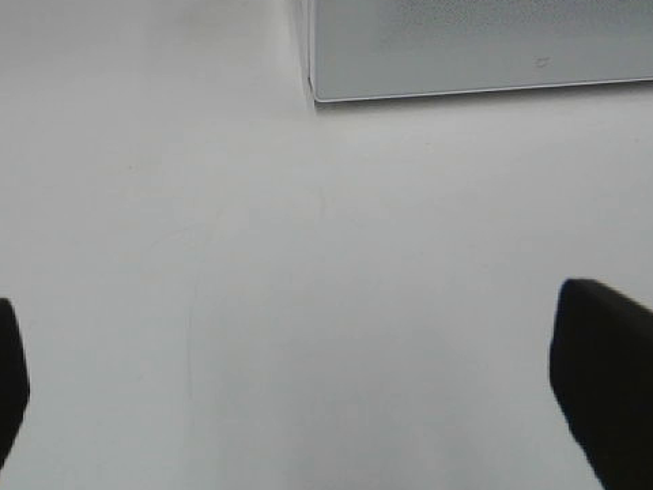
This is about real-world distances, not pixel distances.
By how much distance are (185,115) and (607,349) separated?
1.584 ft

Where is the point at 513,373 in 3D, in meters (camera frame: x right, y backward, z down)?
(0.108, -0.403, 0.074)

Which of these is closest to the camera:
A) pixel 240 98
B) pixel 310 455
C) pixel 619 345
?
pixel 619 345

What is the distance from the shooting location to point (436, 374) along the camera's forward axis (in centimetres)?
40.2

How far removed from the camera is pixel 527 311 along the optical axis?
0.429m

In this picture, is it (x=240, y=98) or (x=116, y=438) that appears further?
(x=240, y=98)

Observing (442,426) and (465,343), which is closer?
(442,426)

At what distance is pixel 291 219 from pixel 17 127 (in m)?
0.249

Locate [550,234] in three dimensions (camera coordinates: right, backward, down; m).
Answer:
(0.151, -0.468, -0.007)

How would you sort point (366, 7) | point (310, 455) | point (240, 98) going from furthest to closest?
point (240, 98)
point (366, 7)
point (310, 455)

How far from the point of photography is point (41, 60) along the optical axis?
1.943 feet

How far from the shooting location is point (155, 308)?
42.7 cm

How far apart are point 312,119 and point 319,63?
54 millimetres

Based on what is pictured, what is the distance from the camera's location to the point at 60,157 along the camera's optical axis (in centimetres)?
51.3

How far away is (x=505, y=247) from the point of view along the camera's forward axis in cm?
46.1

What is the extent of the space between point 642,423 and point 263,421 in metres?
0.300

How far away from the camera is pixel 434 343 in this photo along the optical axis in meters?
0.414

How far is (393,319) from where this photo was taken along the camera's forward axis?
425 millimetres

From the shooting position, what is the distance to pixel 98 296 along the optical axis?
0.432 metres

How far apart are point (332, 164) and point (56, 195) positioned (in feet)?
0.681

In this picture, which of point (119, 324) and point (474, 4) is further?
point (474, 4)

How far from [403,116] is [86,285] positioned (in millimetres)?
278

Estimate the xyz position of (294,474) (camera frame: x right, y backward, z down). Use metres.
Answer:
(-0.017, -0.364, 0.120)
